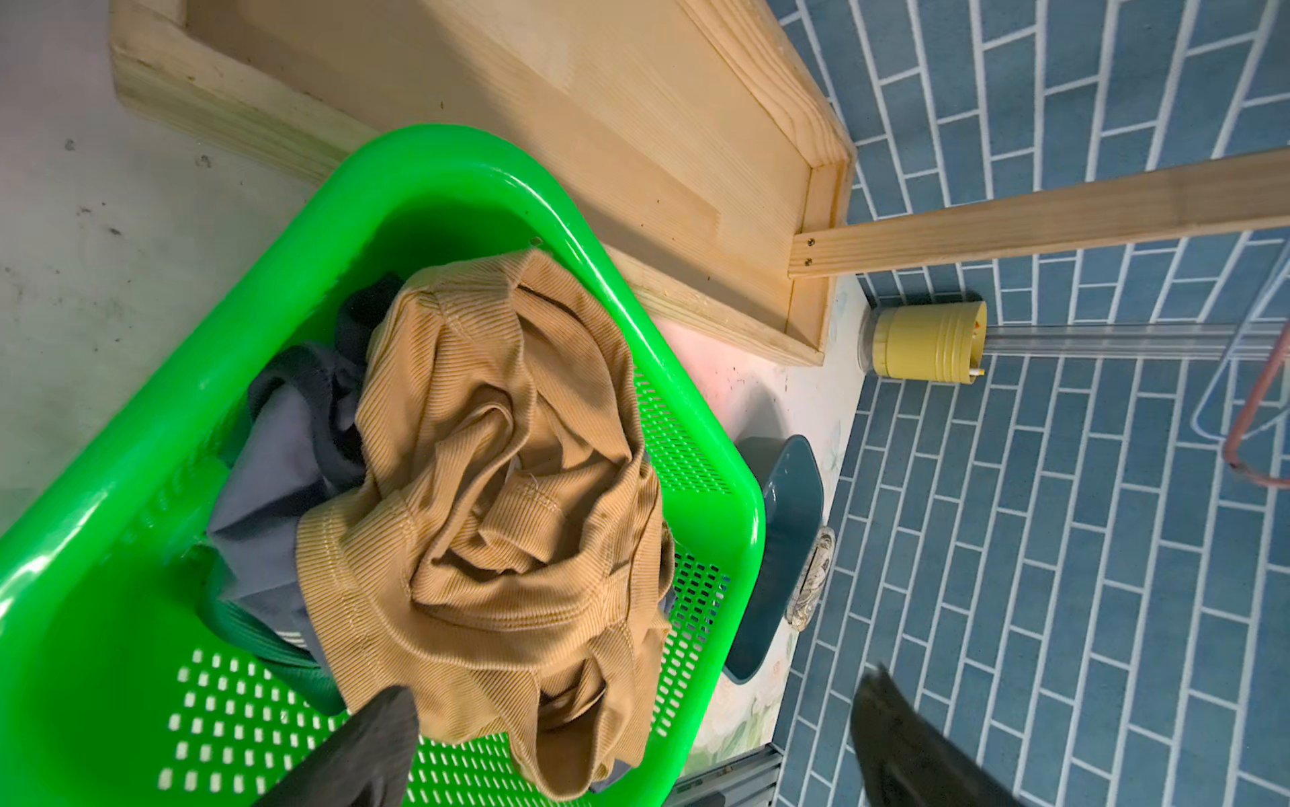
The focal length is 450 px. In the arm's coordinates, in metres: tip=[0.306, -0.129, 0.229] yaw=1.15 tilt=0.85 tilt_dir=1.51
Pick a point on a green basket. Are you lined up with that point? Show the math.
Green basket: pixel (141, 713)
Going straight down, the gripper lands at: (417, 536)
Offset right in the picture ≈ -0.079 m
Offset up in the picture ≈ -0.057 m
Picture right, in the arm's axes = (cos(yaw), sin(yaw)) = (cos(1.15), sin(1.15)) = (0.408, 0.913)
Picture up, in the arm's axes = (-sin(yaw), cos(yaw)) = (-0.913, 0.408)
Move = offset right * picture right + offset up * picture up = -0.079 * (0.408, 0.913) + (-0.057) * (-0.913, 0.408) = (0.020, -0.095) m
Target = tip + move = (0.306, -0.129) + (0.020, -0.095) = (0.326, -0.224) m
Length of the move = sqrt(0.020^2 + (-0.095)^2) = 0.097 m
Lined up (within 0.02 m)? 0.097 >= 0.02, so no
